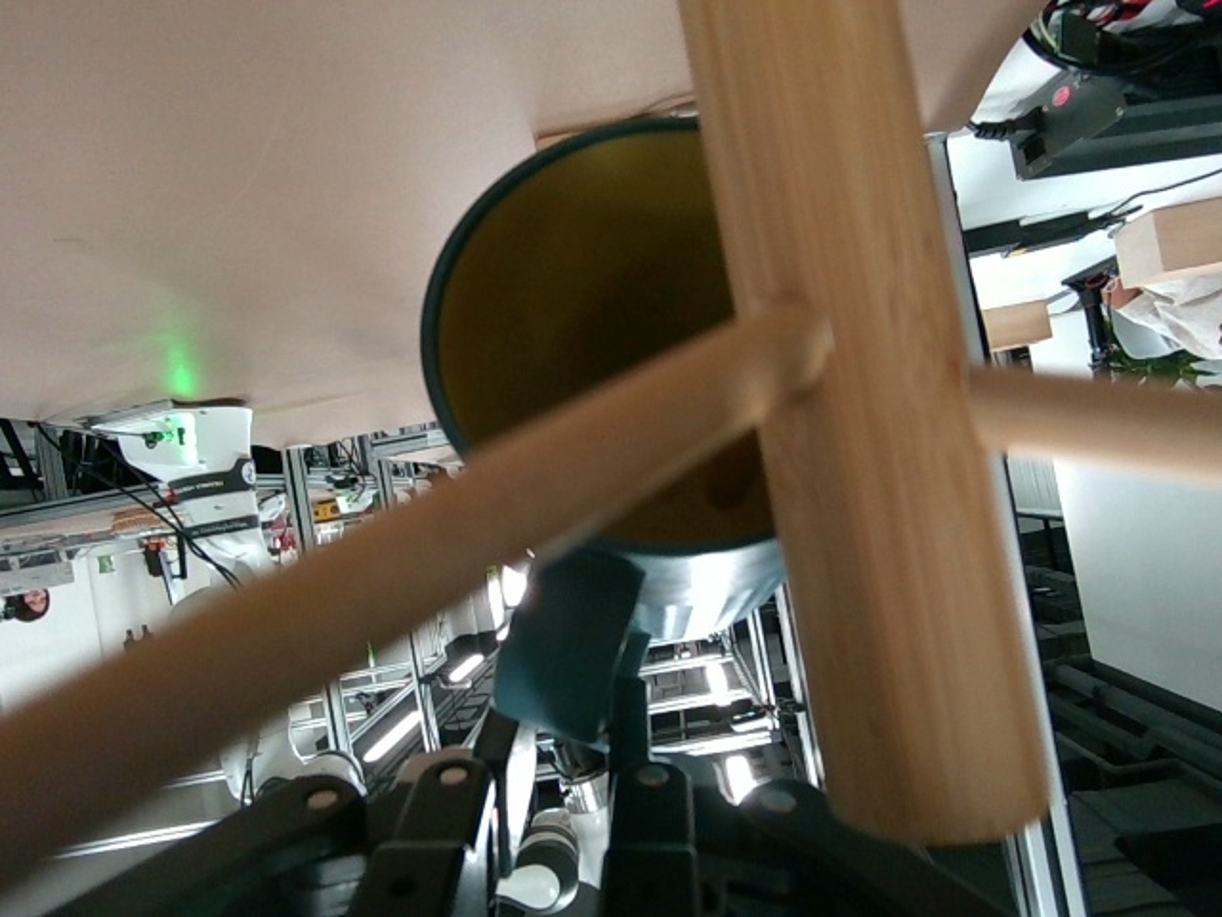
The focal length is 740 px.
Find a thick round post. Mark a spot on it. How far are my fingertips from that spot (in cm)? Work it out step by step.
Where the fingertips would meet: at (570, 746), depth ≈ 16.4 cm
Thick round post: at (923, 696), depth ≈ 7.5 cm
Forward = object depth - fingertip depth = 7.5 - 16.4 = -8.9 cm
Right of the fingertips ≈ 4.1 cm
Down from the fingertips ≈ -3.9 cm
Distance = √(forward² + right² + down²) = √((-8.9)² + 4.1² + (-3.9)²) = 10.5 cm
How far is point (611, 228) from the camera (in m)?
0.159
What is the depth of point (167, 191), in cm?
49.4
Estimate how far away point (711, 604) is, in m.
0.146
